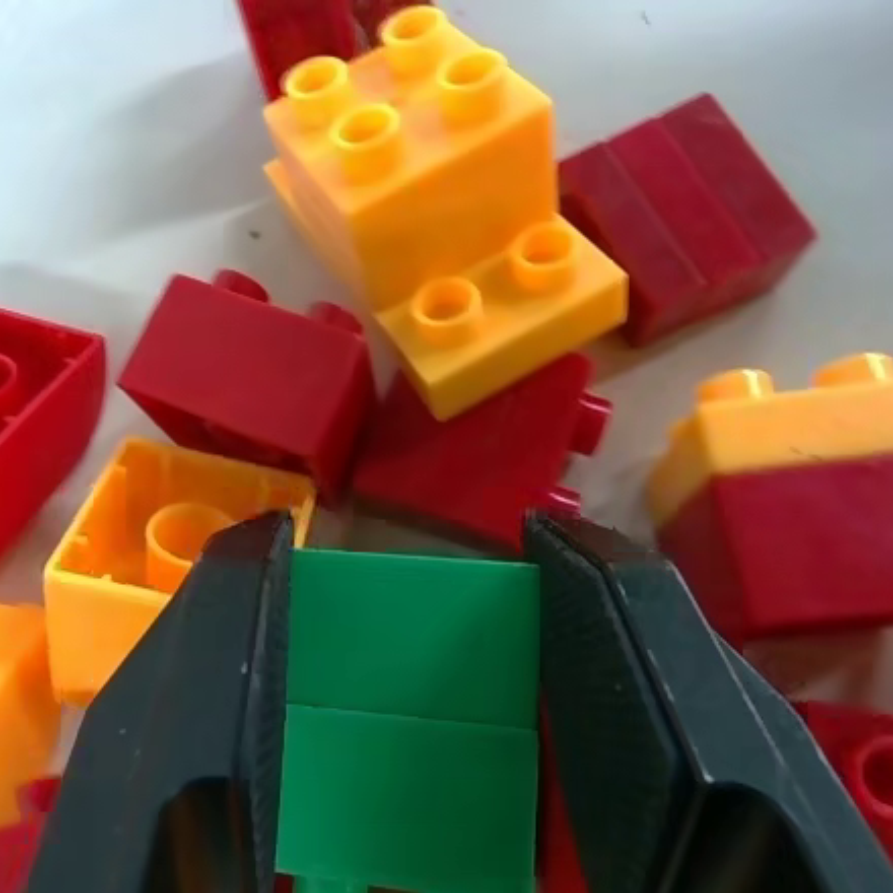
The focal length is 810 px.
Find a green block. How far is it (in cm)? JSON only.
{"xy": [408, 751], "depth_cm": 8.9}
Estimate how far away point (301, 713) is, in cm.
9.0
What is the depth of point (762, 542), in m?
0.098
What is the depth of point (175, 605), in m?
0.073
